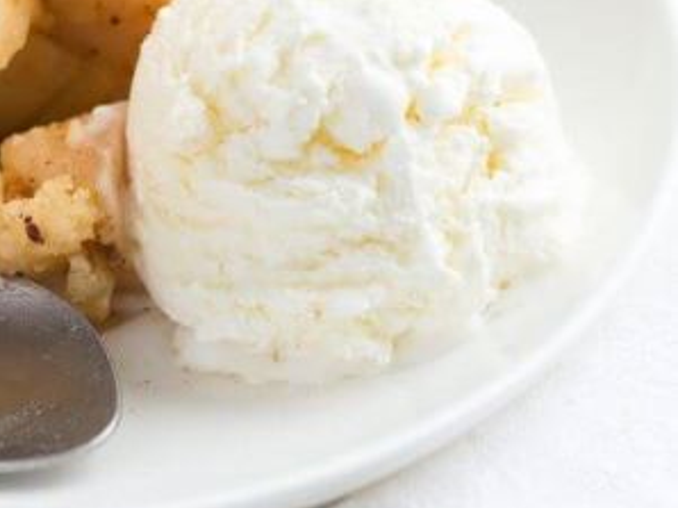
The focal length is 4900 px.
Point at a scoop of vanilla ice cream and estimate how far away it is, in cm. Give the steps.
Position in the image: (337, 158)
Endpoints: (142, 276), (533, 46)
Size in the image = √((533 − 142)² + (276 − 46)²) = 454 px
Real size ≈ 5.1 cm
Distance from the camera = focal length × real size ÷ size in the image = 4900 × 5.1 ÷ 454 = 55.0 cm
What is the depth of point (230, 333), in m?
0.548
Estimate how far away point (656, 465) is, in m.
0.547
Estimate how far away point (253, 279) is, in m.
0.547
